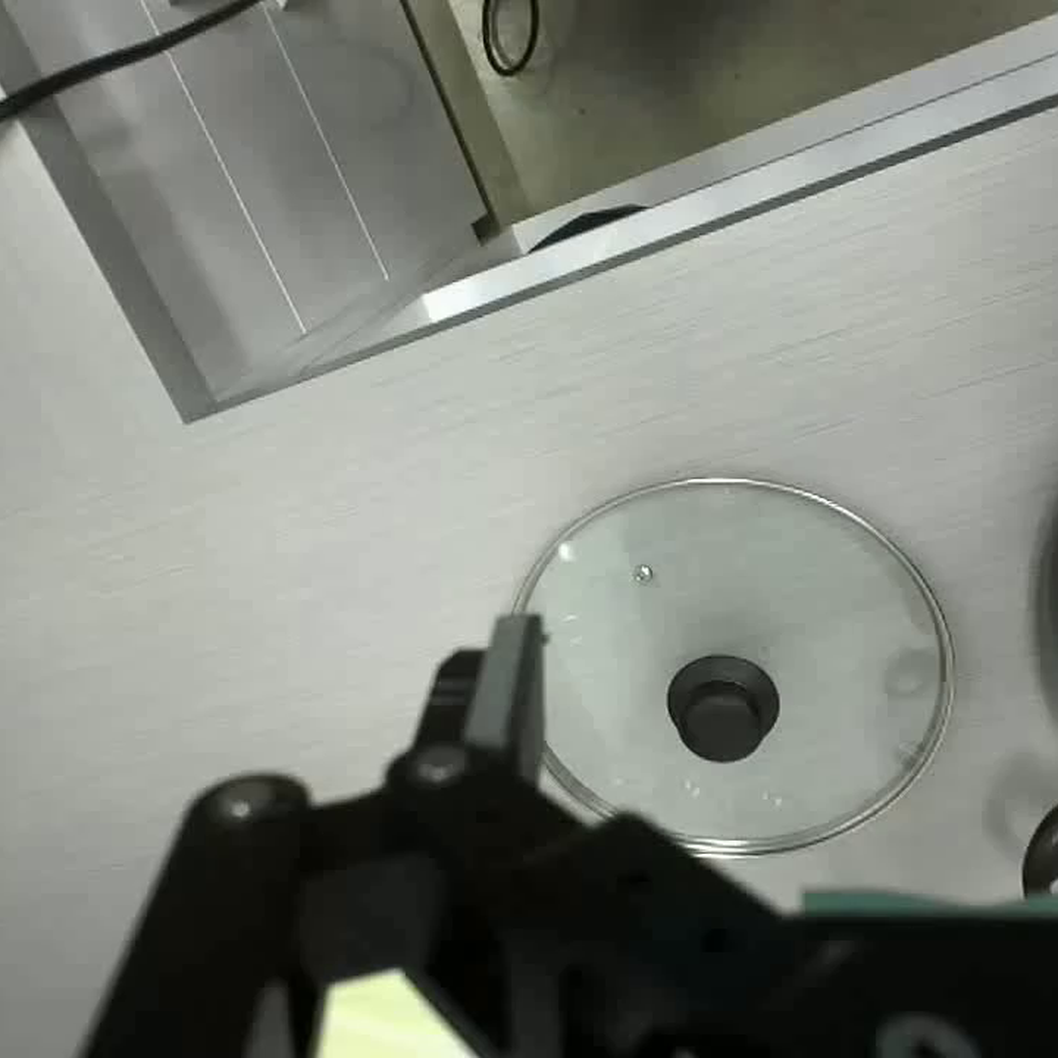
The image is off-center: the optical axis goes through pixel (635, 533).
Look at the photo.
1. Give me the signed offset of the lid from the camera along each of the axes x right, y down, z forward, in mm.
(62, 48, 601)
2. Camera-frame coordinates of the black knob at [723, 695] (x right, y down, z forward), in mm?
(47, 83, 552)
